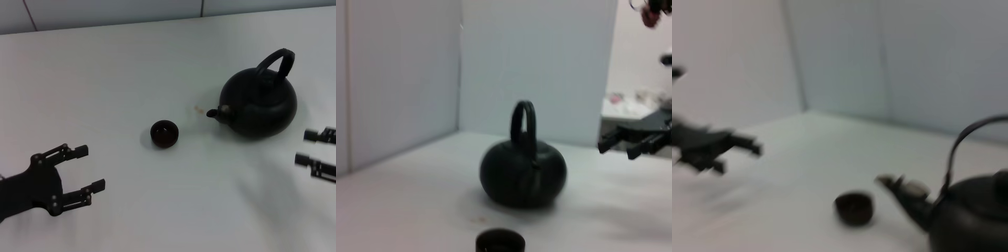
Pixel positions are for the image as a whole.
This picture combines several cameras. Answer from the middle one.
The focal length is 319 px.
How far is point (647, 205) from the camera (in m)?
0.498
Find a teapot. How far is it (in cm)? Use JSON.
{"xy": [523, 172], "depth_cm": 42.3}
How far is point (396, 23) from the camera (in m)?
0.637
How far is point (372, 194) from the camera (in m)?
0.491
